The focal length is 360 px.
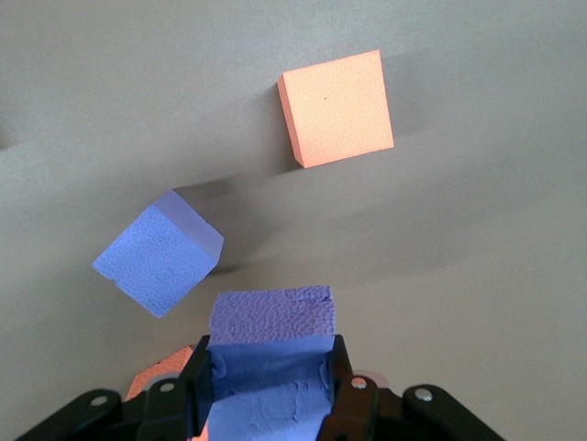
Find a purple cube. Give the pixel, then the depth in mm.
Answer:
(270, 317), 148 mm

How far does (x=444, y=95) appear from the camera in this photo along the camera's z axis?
0.278 metres

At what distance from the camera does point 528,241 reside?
32.3 centimetres

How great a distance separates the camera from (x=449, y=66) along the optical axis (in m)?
0.272

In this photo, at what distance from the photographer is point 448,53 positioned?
26.9cm

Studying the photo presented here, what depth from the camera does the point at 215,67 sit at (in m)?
0.257

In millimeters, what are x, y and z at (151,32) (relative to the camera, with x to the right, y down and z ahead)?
(-101, -133, 247)

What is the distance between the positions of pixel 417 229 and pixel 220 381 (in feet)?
0.738

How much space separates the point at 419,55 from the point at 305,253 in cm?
17.9

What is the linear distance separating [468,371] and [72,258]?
0.387 meters

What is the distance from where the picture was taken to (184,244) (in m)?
0.236

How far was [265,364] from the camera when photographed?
13.5cm

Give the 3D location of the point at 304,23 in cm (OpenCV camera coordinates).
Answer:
(0.7, -14.3, 25.4)

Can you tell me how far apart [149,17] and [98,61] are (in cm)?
4.8

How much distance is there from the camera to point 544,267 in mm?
333

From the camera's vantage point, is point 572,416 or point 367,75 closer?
point 367,75

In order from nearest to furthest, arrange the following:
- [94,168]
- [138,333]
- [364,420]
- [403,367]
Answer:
[364,420] < [94,168] < [138,333] < [403,367]

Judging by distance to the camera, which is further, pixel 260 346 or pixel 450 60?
pixel 450 60
